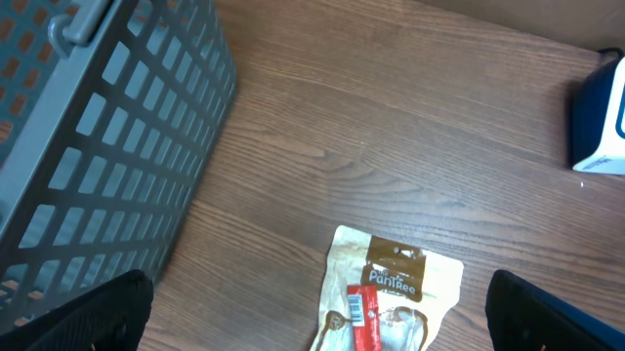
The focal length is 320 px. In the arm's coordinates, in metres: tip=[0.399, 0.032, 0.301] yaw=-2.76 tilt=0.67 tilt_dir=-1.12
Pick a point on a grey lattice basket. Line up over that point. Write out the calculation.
Grey lattice basket: pixel (115, 139)
Spot straight below the gripper: (325, 254)
Error right in the image ≈ -0.143 m
Error up in the image ≈ 0.082 m
Image right, in the arm's axes = (cos(yaw), sin(yaw)) = (cos(-2.76), sin(-2.76)) = (-0.928, -0.372)
Image up, in the arm's axes = (-sin(yaw), cos(yaw)) = (0.372, -0.928)
Move = error right × image right + error up × image up = -0.143 × (-0.928, -0.372) + 0.082 × (0.372, -0.928) = (0.163, -0.023) m
New position = tip + move = (0.399, 0.032) + (0.163, -0.023) = (0.562, 0.009) m
Distance to move = √(0.163² + (-0.023)²) = 0.165 m
Lined up before moving (within 0.02 m)? 0.165 ≥ 0.02, so no
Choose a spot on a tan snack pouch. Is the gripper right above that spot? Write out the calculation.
Tan snack pouch: pixel (415, 277)
Spot straight below the gripper: (325, 254)
Error right in the image ≈ 0.104 m
Error up in the image ≈ -0.025 m
Image right, in the arm's axes = (cos(yaw), sin(yaw)) = (cos(-2.76), sin(-2.76)) = (-0.928, -0.372)
Image up, in the arm's axes = (-sin(yaw), cos(yaw)) = (0.372, -0.928)
Move = error right × image right + error up × image up = 0.104 × (-0.928, -0.372) + (-0.025) × (0.372, -0.928) = (-0.106, -0.015) m
New position = tip + move = (0.399, 0.032) + (-0.106, -0.015) = (0.293, 0.017) m
Distance to move = √((-0.106)² + (-0.015)²) = 0.107 m
Lined up (within 0.02 m)? 0.107 ≥ 0.02, so no
